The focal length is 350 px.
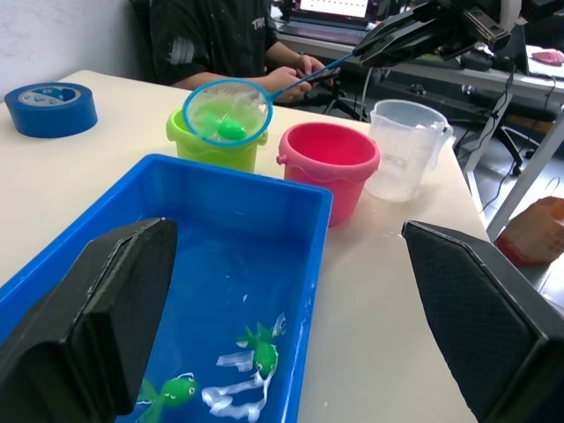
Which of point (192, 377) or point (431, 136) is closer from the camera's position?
point (192, 377)

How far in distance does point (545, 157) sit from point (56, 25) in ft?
4.42

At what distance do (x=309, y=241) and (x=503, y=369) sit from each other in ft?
0.94

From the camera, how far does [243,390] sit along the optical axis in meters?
0.23

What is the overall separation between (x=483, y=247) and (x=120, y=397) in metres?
0.08

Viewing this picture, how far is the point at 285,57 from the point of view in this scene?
110.1cm

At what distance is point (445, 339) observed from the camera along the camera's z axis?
77mm

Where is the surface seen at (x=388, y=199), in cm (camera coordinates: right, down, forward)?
(14.7, -1.6, 47.2)

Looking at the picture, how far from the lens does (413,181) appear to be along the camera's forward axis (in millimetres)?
452

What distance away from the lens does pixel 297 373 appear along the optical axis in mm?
188

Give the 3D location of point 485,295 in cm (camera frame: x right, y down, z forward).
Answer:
(3.9, 1.6, 6.5)

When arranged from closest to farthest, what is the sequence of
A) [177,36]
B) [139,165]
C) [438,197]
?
[139,165] → [438,197] → [177,36]

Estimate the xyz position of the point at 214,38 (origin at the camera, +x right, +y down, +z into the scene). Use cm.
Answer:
(-17.3, -45.3, 90.1)

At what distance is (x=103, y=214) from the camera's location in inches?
11.07

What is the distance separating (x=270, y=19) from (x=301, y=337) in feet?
3.57

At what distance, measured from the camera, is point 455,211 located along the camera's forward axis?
46.4 cm

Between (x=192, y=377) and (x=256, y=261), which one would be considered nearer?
(x=192, y=377)

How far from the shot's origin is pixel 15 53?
66.2cm

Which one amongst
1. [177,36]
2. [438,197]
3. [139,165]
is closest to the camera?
[139,165]

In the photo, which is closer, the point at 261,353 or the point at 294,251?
the point at 261,353

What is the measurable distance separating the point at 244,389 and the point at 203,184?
0.19 m

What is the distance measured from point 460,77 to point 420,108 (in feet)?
2.43

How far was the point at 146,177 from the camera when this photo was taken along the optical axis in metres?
0.34
